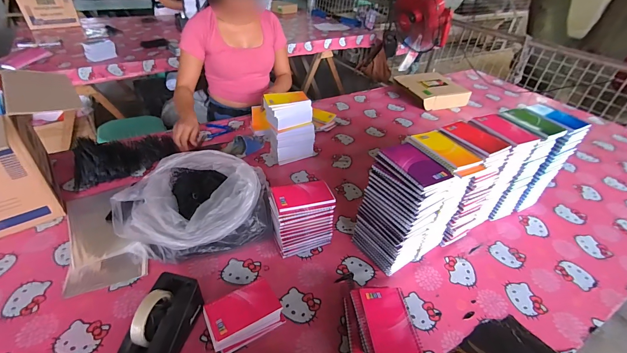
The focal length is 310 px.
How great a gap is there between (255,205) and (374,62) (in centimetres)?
235.5

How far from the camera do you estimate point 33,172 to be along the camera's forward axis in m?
0.72

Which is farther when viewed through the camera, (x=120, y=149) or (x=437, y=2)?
(x=437, y=2)

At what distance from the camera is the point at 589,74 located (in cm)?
168.9

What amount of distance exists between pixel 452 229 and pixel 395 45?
2261 mm

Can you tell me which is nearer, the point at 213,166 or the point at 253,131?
the point at 213,166

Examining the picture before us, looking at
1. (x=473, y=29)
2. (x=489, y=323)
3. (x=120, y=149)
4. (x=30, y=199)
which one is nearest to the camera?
(x=489, y=323)

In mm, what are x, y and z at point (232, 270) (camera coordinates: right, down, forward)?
(-191, 223, 719)

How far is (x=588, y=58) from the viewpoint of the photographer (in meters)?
1.65

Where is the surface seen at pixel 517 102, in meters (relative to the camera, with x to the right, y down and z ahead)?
(1.135, -0.410, 1.734)

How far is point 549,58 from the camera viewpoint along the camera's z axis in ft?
5.83

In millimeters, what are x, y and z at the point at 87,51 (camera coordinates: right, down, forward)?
(-1364, -752, 1848)

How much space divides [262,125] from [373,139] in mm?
449

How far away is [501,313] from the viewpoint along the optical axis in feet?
2.28

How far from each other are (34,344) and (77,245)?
239 millimetres

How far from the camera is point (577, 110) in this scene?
1763 millimetres

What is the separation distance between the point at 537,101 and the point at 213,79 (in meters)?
1.73

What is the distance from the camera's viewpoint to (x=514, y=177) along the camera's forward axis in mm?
819

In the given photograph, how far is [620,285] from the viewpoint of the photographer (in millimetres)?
783

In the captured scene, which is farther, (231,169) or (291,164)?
(291,164)

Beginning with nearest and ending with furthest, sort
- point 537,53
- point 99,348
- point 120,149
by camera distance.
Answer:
1. point 99,348
2. point 120,149
3. point 537,53

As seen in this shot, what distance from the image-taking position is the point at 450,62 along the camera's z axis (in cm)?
231.4

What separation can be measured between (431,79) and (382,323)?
56.51 inches
